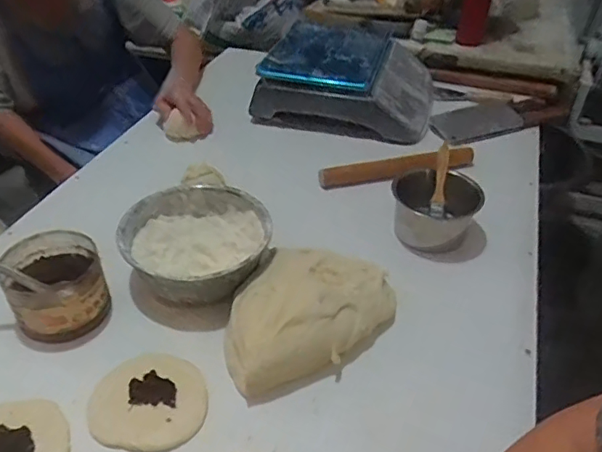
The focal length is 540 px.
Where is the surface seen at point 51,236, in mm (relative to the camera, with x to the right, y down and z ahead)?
(-337, 14, 717)

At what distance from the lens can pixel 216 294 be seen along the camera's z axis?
0.696m

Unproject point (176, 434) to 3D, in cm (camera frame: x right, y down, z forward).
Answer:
(-13.6, 22.7, 57.3)

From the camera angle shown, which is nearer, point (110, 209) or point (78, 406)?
point (78, 406)

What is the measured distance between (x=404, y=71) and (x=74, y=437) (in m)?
1.007

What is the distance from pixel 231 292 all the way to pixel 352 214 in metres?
0.332

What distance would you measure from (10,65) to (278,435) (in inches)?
43.05

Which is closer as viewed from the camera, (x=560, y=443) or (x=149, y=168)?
(x=560, y=443)

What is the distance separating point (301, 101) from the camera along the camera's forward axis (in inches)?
43.16

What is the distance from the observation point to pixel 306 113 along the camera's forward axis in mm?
1116

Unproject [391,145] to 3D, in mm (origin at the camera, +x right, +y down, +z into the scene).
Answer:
(185, -164, 1122)

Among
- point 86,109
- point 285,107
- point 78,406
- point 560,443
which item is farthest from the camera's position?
point 86,109

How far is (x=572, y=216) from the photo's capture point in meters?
2.193

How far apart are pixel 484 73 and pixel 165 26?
30.40 inches

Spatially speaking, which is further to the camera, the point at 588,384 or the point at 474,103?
the point at 588,384

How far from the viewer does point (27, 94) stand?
127.0cm

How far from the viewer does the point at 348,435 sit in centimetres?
58.3

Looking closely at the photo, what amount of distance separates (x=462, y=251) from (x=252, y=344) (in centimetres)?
38.4

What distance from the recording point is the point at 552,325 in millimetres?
1832

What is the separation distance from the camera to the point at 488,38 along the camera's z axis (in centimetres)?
150.1

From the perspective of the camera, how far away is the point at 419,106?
1.167 metres

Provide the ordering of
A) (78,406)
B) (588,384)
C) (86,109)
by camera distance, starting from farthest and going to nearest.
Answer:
(588,384) → (86,109) → (78,406)

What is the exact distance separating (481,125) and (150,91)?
83.7 centimetres
